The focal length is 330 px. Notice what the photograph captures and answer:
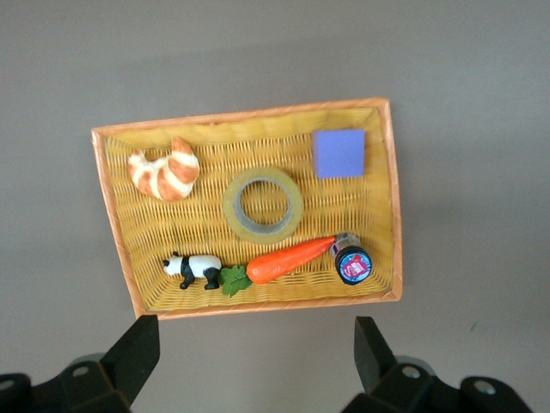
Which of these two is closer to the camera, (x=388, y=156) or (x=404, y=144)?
(x=388, y=156)

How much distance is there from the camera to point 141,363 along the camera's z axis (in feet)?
0.430

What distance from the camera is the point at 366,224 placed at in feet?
1.670

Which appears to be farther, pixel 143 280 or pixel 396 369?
pixel 143 280

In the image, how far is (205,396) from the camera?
1.935 feet

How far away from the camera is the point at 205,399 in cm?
59.1

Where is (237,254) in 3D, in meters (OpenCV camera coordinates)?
(-0.064, 0.070, 0.533)

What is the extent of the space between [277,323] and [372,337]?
1.497 feet

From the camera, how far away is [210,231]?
0.526 m

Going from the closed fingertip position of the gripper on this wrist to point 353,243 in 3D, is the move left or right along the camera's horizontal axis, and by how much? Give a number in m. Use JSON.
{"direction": "right", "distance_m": 0.119}

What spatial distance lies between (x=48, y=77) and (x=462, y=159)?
2.063 ft

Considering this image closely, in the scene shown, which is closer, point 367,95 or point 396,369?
point 396,369

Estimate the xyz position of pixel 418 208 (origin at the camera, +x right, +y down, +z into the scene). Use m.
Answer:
(0.220, -0.002, 0.518)

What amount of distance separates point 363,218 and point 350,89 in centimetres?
19.1

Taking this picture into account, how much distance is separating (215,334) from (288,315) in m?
0.129

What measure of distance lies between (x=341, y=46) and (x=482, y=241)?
373 millimetres

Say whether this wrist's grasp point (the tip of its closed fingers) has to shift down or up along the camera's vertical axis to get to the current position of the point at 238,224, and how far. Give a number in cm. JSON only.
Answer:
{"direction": "up", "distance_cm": 4.3}

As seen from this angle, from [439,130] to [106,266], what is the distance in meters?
0.565

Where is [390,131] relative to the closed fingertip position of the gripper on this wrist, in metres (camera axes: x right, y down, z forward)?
(0.157, -0.165, 0.267)

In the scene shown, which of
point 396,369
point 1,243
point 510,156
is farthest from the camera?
point 1,243

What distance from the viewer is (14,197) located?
521 mm

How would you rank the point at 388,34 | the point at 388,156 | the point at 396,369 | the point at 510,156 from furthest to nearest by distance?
the point at 510,156, the point at 388,34, the point at 388,156, the point at 396,369

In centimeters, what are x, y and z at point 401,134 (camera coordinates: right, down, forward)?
(18.5, -11.3, 49.6)

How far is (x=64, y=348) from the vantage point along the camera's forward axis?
0.573 meters

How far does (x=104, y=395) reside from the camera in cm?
8.8

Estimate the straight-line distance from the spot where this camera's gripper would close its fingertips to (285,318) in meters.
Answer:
0.412

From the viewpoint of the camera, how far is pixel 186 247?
20.90 inches
